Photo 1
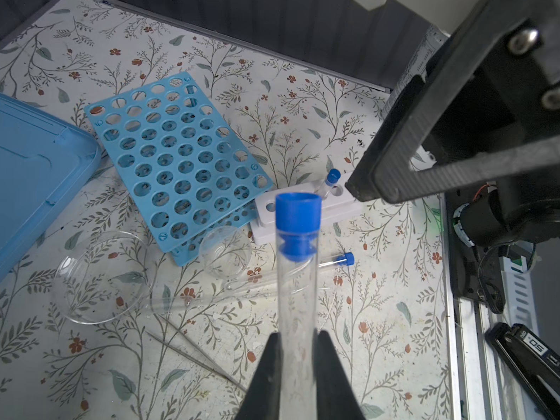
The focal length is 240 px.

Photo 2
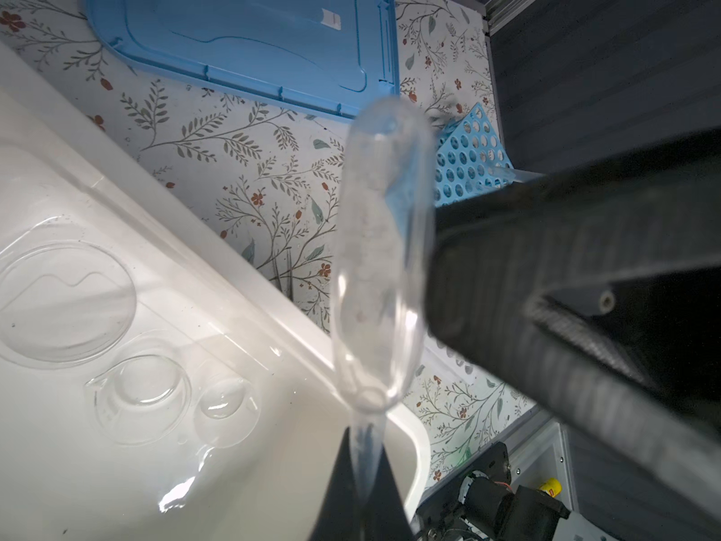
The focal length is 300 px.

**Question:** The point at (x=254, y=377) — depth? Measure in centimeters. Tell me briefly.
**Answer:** About 32 centimeters from the camera.

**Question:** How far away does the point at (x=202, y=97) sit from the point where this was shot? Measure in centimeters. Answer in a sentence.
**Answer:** The depth is 31 centimeters.

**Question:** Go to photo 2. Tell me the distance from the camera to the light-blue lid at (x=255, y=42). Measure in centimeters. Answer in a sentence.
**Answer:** That's 33 centimeters.

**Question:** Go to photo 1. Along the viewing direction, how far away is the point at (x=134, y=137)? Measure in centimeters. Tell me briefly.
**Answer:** Estimated at 28 centimeters.

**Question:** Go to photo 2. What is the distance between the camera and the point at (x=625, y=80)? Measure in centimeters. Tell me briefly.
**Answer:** Roughly 48 centimeters.

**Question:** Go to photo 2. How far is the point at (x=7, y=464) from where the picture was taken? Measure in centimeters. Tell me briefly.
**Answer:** 22 centimeters, roughly.

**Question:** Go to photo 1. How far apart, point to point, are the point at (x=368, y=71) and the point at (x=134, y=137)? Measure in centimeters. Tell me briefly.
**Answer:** Roughly 46 centimeters in a straight line.

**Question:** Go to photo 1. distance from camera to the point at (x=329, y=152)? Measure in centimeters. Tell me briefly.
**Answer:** 37 centimeters or so.

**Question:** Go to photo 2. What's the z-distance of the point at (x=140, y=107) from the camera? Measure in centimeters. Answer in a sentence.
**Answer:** It's about 28 centimeters away.

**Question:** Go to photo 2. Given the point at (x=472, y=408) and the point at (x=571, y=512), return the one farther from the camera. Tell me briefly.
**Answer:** the point at (x=472, y=408)

